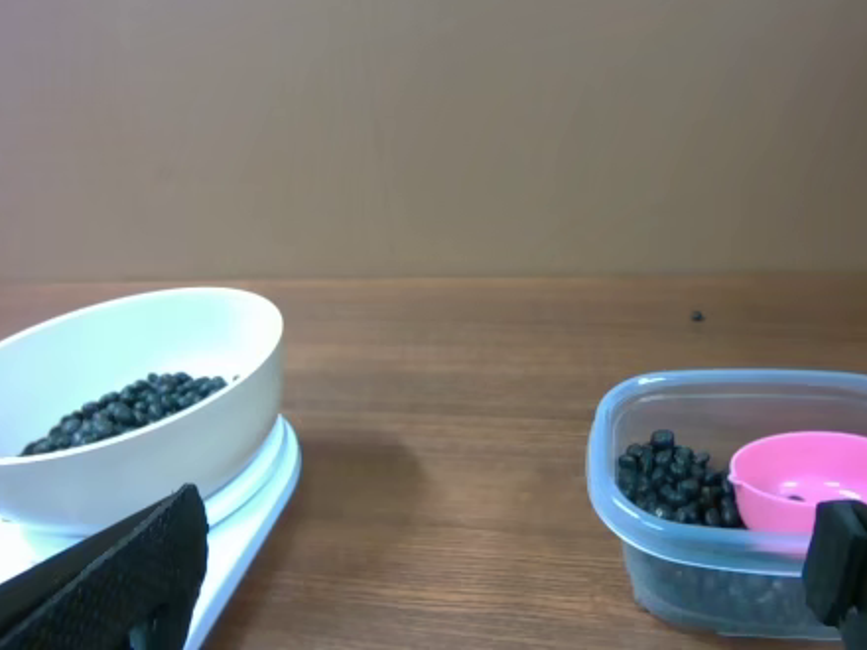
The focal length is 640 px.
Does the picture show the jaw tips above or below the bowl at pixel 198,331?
below
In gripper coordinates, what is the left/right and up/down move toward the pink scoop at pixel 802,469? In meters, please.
0.134 m right; 0.129 m down
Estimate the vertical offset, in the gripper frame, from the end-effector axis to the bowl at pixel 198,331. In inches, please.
4.6 in down
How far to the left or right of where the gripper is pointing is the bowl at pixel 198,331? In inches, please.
8.0 in left
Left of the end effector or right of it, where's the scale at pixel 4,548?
left
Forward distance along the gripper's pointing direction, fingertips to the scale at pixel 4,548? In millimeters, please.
165 mm
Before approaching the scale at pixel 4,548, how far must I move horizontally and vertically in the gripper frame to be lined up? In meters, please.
0.261 m left; 0.180 m down
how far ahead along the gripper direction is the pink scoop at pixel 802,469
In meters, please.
0.169 m
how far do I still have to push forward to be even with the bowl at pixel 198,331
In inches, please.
11.2 in
